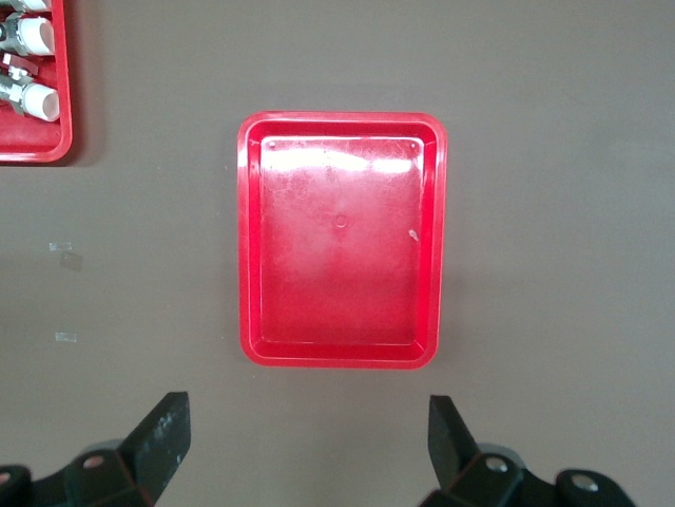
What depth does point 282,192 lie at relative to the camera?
1.804ft

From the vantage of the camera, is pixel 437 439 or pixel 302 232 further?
pixel 302 232

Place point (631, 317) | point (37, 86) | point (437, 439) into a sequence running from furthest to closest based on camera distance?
1. point (631, 317)
2. point (37, 86)
3. point (437, 439)

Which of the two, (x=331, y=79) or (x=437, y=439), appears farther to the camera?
(x=331, y=79)

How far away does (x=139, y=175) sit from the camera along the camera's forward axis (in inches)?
21.81

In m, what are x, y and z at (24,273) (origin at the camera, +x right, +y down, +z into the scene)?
(-0.448, 0.025, 0.575)

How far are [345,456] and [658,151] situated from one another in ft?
1.97

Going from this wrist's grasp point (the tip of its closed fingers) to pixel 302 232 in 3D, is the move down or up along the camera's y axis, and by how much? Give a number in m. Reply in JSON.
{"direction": "up", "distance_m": 0.090}

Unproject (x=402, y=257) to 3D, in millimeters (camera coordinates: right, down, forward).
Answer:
(85, 3, 557)

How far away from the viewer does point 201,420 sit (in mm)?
595

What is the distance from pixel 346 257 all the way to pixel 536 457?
1.325 feet

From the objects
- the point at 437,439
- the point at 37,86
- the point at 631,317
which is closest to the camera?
the point at 437,439

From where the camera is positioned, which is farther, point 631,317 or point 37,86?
point 631,317

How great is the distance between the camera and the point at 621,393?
22.60 inches

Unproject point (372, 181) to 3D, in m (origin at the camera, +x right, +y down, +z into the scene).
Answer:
(0.044, -0.099, 0.545)

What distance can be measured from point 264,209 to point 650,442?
0.64 m

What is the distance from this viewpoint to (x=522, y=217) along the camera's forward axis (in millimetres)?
548

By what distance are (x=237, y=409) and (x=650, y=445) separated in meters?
0.60

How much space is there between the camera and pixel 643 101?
1.723ft

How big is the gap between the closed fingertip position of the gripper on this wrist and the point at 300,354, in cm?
40.3

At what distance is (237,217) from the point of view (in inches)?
20.77

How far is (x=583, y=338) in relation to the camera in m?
0.57

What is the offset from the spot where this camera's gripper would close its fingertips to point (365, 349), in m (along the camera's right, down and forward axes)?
(0.046, 0.070, 0.402)

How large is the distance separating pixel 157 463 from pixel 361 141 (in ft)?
1.56

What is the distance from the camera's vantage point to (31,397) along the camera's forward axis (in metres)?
0.60

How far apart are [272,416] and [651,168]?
62.1cm

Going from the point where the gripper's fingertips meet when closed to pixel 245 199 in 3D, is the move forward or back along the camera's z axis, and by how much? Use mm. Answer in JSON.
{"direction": "forward", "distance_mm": 359}
